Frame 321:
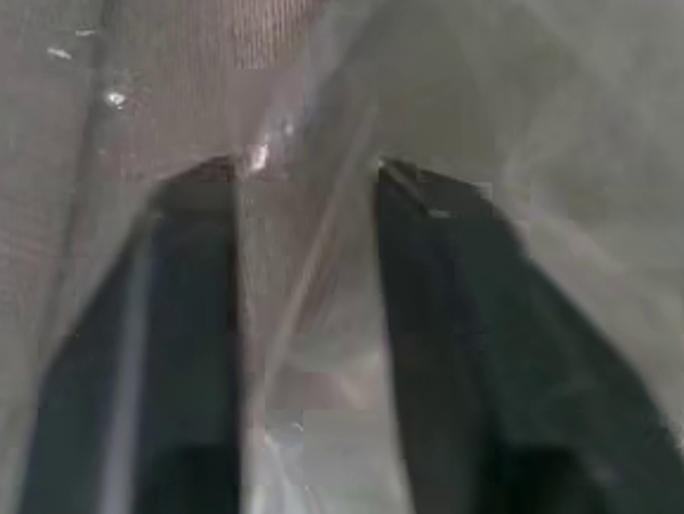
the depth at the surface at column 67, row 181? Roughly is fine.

The depth is 11 cm.

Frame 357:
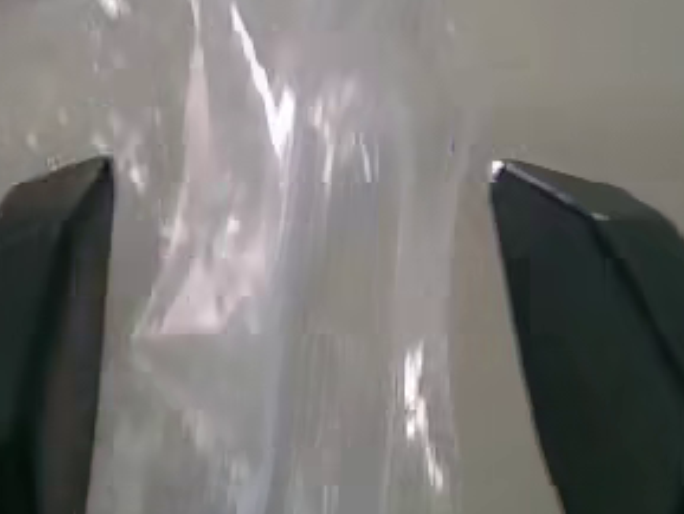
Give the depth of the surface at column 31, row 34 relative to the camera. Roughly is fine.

It's about 24 cm away.

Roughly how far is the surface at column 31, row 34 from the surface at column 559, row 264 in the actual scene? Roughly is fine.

Close to 19 cm.

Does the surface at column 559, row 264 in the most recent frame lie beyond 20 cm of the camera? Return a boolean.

False

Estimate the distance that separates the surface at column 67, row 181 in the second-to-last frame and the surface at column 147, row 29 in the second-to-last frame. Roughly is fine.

Estimated: 2 cm.

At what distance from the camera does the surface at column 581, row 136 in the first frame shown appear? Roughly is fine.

Roughly 11 cm from the viewpoint.

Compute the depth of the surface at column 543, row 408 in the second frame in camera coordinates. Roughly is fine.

I'd estimate 9 cm.

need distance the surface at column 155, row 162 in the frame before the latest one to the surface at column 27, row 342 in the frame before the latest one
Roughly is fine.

About 3 cm, straight-line.

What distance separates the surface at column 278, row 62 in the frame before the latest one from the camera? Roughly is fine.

I'd estimate 11 cm.

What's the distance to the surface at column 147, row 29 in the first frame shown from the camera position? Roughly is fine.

Close to 11 cm.

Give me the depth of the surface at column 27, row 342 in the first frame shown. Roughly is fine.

It's 11 cm away.

